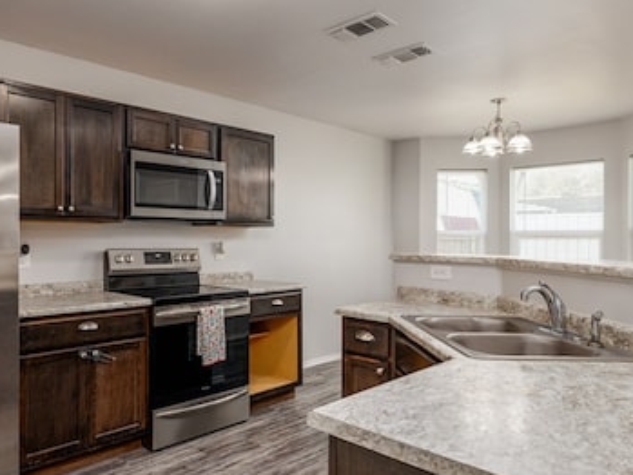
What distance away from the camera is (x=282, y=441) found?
318cm

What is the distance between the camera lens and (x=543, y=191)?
6148 mm

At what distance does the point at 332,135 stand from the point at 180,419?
3502 mm

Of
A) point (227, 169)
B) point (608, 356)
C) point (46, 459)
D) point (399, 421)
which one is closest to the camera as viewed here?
point (399, 421)

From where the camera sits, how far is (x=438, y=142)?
6.28 m

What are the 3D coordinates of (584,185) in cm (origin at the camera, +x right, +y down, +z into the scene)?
(291, -57, 589)

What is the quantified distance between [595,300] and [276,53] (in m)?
2.33

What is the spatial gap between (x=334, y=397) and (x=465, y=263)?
1.77 meters

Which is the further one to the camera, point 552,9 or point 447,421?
point 552,9

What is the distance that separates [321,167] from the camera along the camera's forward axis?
17.5 feet

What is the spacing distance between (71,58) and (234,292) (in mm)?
1971

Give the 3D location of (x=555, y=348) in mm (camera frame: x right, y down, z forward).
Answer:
(957, 457, 2158)

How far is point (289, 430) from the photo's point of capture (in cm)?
337

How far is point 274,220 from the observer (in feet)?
15.3

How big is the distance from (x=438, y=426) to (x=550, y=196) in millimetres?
5613

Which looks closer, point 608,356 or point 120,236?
point 608,356

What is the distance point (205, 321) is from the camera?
10.3 ft

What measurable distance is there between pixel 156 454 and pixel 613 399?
96.6 inches

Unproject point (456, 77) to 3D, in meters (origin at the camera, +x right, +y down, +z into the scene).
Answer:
(1.03, -1.22, 3.93)

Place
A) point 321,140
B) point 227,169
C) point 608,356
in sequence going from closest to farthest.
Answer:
point 608,356
point 227,169
point 321,140

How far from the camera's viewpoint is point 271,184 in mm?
4249

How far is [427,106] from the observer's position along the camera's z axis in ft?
15.6

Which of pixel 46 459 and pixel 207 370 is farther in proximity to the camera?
pixel 207 370
